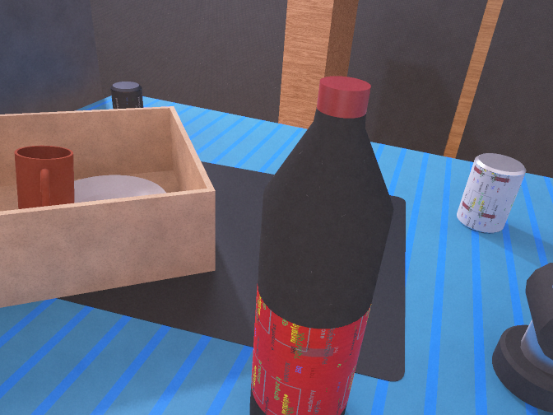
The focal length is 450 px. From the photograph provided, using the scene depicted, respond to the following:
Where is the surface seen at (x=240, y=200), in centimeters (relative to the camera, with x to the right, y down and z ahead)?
(-6.0, -1.2, 74.7)

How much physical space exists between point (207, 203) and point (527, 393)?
1.275ft

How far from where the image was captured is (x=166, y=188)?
0.76m

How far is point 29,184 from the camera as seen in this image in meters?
0.58

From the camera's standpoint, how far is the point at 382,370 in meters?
0.47

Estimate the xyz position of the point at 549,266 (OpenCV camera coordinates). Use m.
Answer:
(0.273, 0.059, 0.447)

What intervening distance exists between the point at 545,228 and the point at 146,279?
0.64 m

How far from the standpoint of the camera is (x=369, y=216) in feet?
0.89

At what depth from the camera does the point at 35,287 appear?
0.51 metres

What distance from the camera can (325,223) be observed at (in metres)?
0.27

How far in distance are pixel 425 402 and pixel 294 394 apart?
0.17 metres

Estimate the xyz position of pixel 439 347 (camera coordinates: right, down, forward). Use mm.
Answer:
(184, 157, 504)

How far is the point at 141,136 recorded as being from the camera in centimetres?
76.3

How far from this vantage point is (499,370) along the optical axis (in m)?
0.47

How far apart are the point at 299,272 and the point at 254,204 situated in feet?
1.50

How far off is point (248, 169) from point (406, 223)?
1.009 ft

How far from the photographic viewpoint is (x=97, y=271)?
0.53 m
